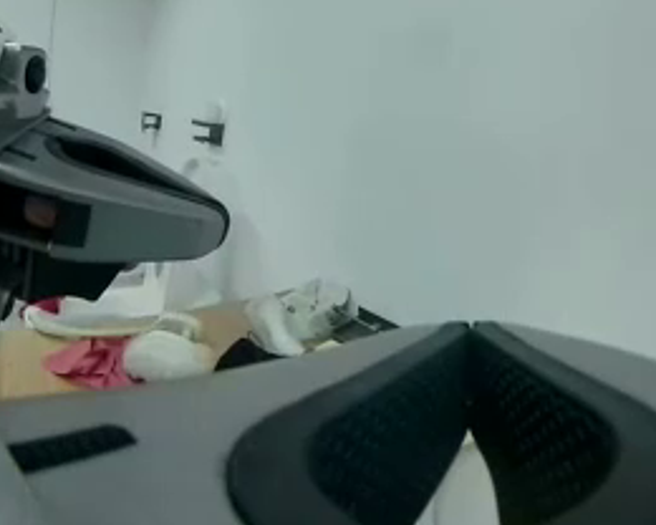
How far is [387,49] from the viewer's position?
845 millimetres

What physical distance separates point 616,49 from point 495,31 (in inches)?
10.18

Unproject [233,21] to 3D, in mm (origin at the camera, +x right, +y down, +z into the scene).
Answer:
(-509, -1054, 1588)

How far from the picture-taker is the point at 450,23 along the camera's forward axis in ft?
2.25

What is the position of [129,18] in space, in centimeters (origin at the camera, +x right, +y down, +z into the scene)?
(-190.5, -193.1, 296.6)

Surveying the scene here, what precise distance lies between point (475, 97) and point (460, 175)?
6.60 inches

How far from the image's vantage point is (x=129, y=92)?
3149mm

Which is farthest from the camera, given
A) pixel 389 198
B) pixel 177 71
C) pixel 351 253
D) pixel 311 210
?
pixel 177 71

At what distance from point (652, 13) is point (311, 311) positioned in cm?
97.8

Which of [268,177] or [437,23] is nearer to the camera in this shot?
[437,23]

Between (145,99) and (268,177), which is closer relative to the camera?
(268,177)

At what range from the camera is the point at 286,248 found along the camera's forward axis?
50.85 inches

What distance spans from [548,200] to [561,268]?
12.6 cm

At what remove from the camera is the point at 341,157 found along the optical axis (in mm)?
1025

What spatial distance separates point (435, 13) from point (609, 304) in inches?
28.45

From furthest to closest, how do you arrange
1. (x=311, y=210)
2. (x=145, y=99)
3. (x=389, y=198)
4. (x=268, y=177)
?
(x=145, y=99) > (x=268, y=177) > (x=311, y=210) > (x=389, y=198)

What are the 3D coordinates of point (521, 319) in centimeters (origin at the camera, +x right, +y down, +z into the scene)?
(35.0, 12.5, 67.4)

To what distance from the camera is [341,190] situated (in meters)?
1.04

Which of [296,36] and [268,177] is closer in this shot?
[296,36]

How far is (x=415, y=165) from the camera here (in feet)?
2.70

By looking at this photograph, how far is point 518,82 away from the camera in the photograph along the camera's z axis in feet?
1.93

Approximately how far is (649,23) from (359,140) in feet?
2.40

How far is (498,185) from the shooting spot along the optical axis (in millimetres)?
664
